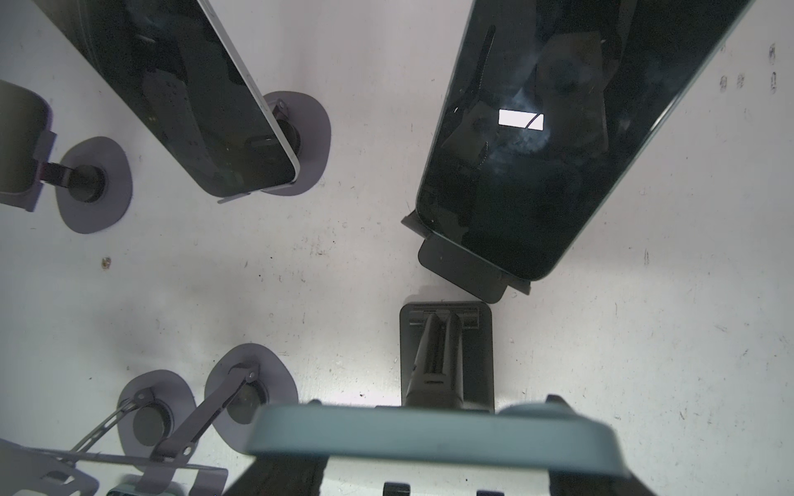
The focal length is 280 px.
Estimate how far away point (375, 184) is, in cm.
22.8
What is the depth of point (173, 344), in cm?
24.3
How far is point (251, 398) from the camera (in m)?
0.225
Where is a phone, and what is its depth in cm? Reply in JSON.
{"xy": [572, 75], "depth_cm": 9.3}
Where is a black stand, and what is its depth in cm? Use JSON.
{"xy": [445, 259], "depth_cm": 21.2}
